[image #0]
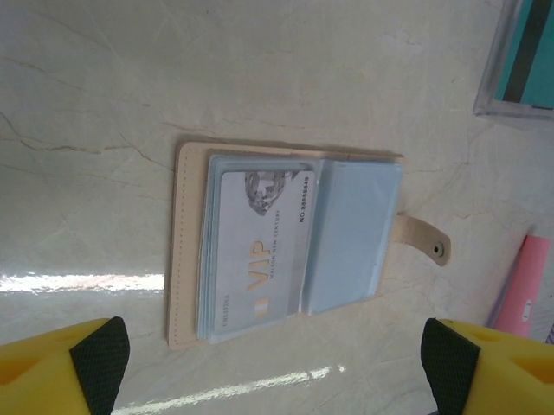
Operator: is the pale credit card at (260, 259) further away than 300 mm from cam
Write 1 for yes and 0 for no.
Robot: 0
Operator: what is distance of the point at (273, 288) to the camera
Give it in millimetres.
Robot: Around 189 mm
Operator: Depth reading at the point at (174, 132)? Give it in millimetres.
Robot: Around 145 mm
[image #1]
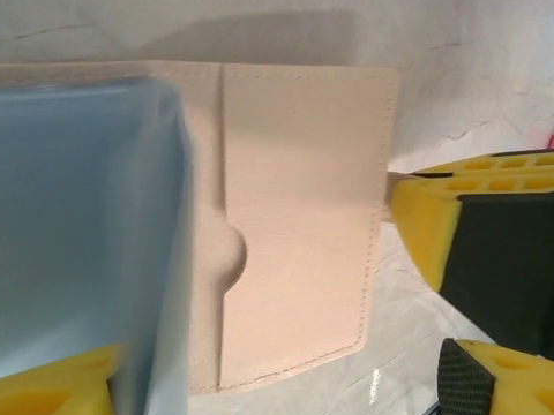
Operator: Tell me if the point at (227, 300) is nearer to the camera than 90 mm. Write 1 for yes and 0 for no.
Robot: 0
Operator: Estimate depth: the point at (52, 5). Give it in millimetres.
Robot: Around 92 mm
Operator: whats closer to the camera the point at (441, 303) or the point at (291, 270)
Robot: The point at (291, 270)
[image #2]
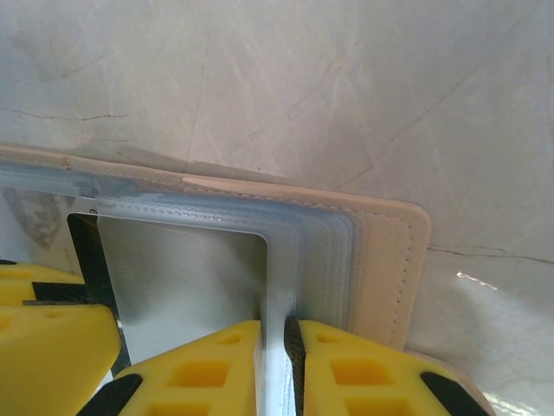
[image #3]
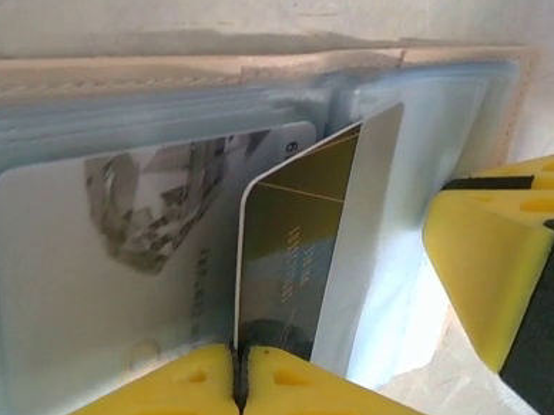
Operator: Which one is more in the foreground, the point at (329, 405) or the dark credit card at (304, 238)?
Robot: The point at (329, 405)
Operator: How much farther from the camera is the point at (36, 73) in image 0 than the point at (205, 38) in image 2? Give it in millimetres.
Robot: 43 mm
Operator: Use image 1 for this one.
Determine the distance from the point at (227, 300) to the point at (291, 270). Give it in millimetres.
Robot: Around 22 mm
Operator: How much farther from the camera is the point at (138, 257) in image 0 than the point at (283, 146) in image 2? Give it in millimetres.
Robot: 77 mm
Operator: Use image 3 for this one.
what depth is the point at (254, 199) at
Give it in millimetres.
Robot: Around 91 mm
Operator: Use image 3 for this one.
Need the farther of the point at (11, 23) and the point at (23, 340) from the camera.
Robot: The point at (23, 340)
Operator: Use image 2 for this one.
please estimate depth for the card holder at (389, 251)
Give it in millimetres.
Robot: Around 78 mm
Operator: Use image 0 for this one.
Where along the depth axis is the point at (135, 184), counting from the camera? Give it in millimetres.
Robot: Around 143 mm
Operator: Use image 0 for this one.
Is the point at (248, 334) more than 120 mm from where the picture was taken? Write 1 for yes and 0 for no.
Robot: 1
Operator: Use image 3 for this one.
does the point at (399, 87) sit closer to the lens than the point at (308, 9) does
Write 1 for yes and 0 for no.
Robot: 0
